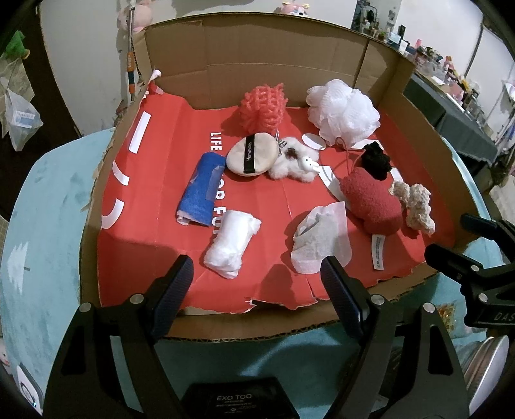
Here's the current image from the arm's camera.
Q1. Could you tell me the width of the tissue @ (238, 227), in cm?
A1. 2.3 centimetres

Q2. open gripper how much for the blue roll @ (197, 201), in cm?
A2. 2.6 centimetres

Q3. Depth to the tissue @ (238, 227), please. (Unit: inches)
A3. 5.6 inches

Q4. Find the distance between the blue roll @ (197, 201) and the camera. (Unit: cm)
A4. 15.6 centimetres

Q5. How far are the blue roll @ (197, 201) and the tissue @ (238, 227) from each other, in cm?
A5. 4.2 centimetres

